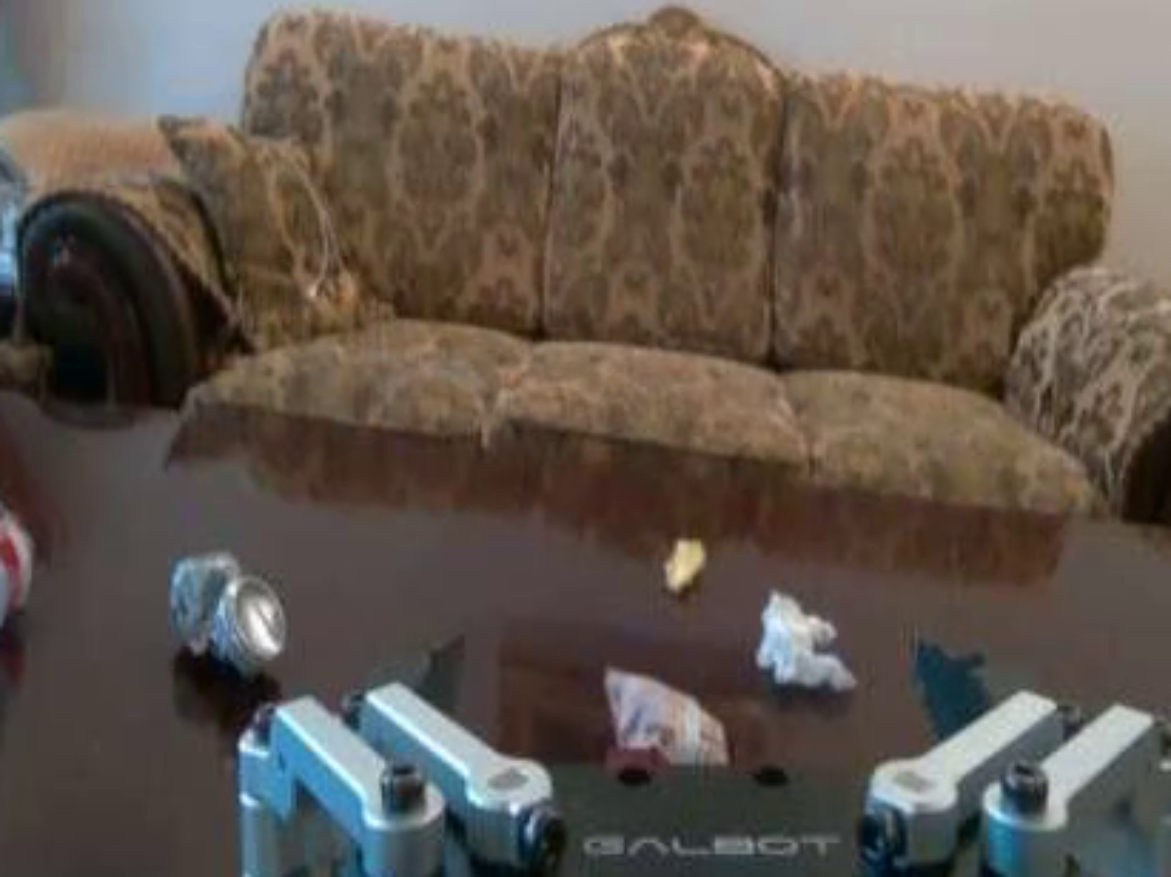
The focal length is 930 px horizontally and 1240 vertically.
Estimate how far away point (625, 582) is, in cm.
85.6
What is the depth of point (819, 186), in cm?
208.4
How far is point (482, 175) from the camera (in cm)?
211.7
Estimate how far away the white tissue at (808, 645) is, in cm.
72.0
